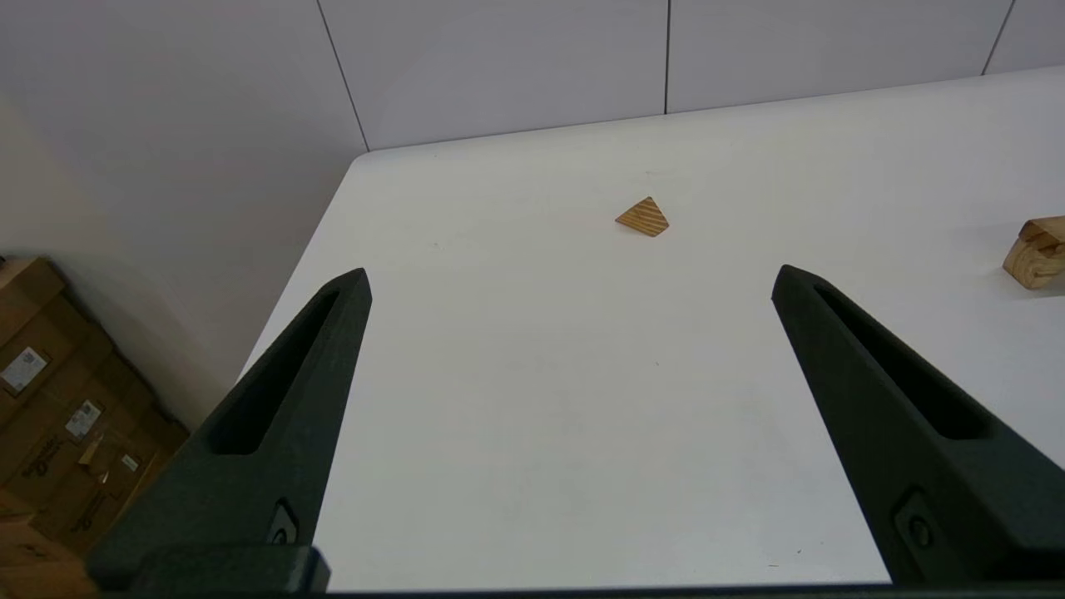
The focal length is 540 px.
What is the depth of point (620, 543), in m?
0.285
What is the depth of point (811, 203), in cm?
51.1
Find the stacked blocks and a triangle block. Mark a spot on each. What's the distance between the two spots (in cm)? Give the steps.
Stacked blocks: at (1034, 251), depth ≈ 37.9 cm
Triangle block: at (643, 217), depth ≈ 52.0 cm
Offset in the image plane ≈ 25.6 cm
Depth offset = 52.0 − 37.9 = 14.1 cm
Distance = √(offset in the image plane² + depth offset²) = √(25.6² + 14.1²) = 29.2 cm
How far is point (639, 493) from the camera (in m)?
0.306
